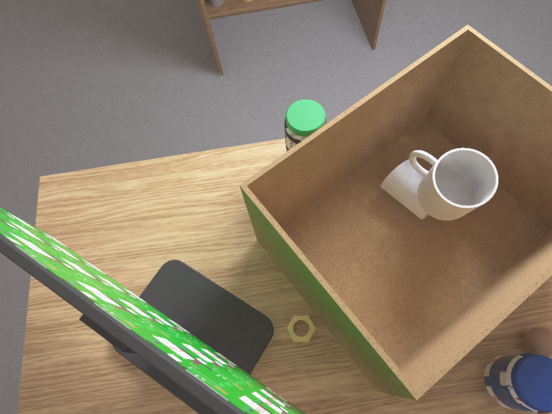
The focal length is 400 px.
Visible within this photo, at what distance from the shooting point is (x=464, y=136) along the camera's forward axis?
705mm

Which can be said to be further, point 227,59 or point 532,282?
point 227,59

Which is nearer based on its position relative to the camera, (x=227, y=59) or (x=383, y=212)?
(x=383, y=212)

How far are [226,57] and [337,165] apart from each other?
4.735ft

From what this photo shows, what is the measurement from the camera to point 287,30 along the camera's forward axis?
1.94 meters

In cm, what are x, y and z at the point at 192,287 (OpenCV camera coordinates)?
(-13.7, 13.3, 66.2)

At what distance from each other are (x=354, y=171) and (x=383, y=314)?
0.26 m

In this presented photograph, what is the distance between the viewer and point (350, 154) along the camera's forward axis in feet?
2.13

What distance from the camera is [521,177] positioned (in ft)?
2.15

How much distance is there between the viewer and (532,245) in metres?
0.66

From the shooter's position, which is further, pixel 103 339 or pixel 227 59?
pixel 227 59

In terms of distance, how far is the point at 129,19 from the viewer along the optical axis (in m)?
2.03

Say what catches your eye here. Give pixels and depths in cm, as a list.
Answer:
- ball [540, 341]: 57.4 cm
- cup [405, 187]: 65.5 cm
- jar [522, 382]: 50.7 cm
- monitor [150, 339]: 27.7 cm

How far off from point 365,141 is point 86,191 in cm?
51.5

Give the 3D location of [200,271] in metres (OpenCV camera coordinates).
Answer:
(-0.128, 0.108, 0.682)

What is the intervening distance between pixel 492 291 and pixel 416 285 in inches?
4.39

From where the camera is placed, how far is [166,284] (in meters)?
0.67

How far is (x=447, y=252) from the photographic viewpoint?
66.8cm
